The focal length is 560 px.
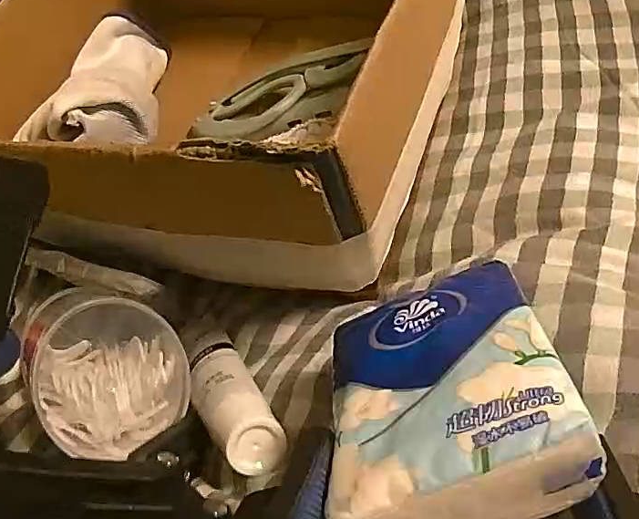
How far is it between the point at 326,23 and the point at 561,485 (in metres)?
0.294

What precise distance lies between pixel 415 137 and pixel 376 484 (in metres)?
0.148

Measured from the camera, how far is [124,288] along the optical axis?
8.67 inches

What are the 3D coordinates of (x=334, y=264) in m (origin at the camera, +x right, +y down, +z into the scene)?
(0.005, 0.002, 0.199)

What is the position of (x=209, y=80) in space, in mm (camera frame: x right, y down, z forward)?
(-66, -101, 308)

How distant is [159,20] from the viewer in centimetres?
34.8

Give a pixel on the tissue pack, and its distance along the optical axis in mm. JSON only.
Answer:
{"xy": [453, 418], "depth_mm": 98}

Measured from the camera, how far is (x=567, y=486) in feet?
0.277

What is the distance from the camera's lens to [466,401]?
0.100m

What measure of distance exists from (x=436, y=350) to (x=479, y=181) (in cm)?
12.8

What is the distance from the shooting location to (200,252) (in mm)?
209

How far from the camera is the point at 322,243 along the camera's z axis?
0.183m

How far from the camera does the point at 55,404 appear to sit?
0.174 meters

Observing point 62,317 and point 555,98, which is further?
point 555,98

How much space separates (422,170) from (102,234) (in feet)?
0.471

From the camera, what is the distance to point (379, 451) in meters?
0.100

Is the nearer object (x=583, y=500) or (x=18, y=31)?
(x=583, y=500)
